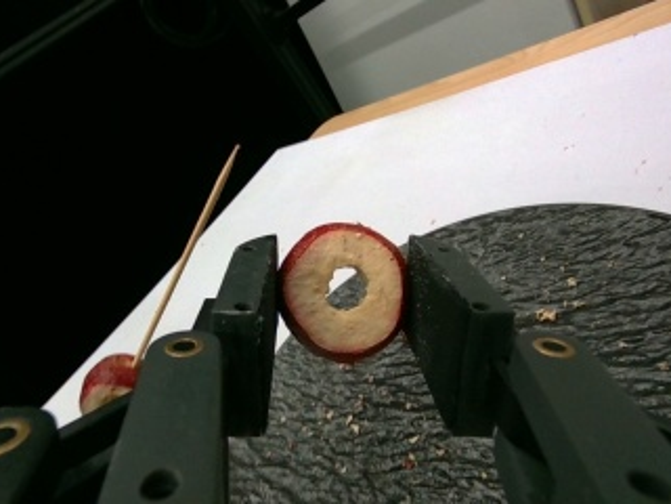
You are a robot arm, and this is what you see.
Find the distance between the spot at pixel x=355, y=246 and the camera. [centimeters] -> 10.6 cm
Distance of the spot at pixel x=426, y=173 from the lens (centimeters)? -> 33.6 cm
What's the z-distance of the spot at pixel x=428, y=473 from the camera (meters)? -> 0.160 m
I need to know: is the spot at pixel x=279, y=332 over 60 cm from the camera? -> no
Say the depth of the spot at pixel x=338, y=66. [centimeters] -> 178.8 cm
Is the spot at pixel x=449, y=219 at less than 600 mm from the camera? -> yes
